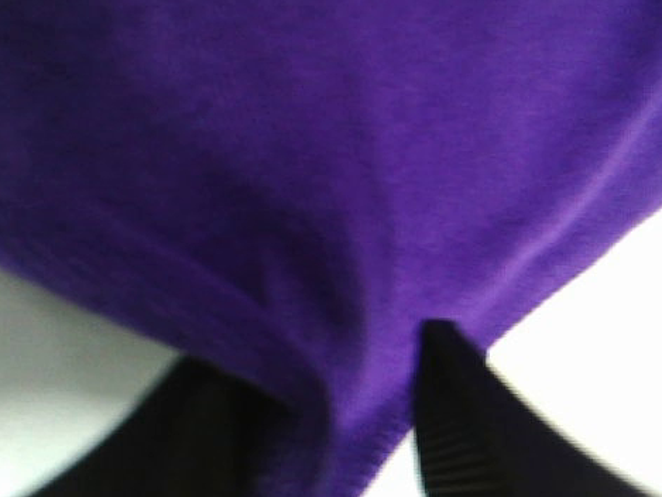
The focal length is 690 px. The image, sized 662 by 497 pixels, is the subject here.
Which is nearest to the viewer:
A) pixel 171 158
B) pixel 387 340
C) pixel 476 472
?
pixel 476 472

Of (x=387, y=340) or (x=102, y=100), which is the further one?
(x=387, y=340)

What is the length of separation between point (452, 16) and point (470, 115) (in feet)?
0.066

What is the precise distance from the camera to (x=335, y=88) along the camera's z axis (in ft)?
0.373

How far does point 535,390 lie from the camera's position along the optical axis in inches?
7.10

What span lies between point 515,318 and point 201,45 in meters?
0.100

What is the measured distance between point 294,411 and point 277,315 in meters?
0.018

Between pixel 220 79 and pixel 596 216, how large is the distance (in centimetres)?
10.4

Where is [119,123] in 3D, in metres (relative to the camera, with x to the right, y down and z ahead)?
(-0.029, -0.017, 0.096)

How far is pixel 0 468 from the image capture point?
0.104m

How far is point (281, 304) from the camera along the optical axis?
12.1 cm

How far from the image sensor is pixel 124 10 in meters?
0.090

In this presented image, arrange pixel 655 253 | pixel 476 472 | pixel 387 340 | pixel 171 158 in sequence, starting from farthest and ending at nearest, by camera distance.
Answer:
1. pixel 655 253
2. pixel 387 340
3. pixel 171 158
4. pixel 476 472

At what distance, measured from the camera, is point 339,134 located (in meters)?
0.118

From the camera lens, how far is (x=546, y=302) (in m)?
0.169

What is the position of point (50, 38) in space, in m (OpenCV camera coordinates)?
(-0.036, -0.027, 0.087)

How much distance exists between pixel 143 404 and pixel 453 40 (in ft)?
0.268

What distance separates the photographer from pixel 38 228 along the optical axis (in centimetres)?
9.3

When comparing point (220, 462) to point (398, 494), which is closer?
point (220, 462)

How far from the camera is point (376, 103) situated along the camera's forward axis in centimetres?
12.0

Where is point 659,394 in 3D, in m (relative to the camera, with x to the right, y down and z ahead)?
(0.099, 0.043, 0.217)

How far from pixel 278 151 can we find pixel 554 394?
11.2cm

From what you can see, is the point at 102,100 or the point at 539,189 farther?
the point at 539,189
